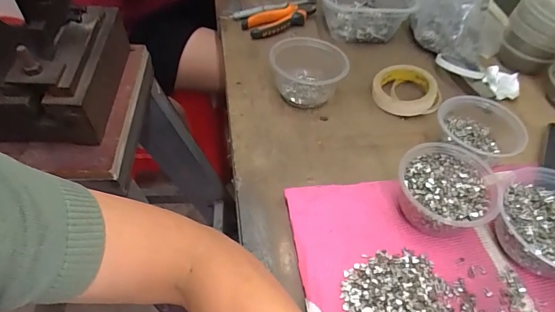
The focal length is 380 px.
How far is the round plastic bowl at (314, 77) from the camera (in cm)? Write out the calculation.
Edge pixels: (270, 66), (349, 66)
Actual size across the view ~ 12.1 cm
Apparent size = 349 - 270 = 79 px
Depth = focal length * actual size / apparent size = 380 * 12.1 / 79 = 58.2 cm
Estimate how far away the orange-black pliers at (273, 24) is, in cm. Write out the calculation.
Edge pixels: (242, 30), (316, 10)
Actual size across the view ~ 14.2 cm
Apparent size = sqrt((316 - 242)**2 + (30 - 10)**2) = 77 px
Depth = focal length * actual size / apparent size = 380 * 14.2 / 77 = 70.1 cm
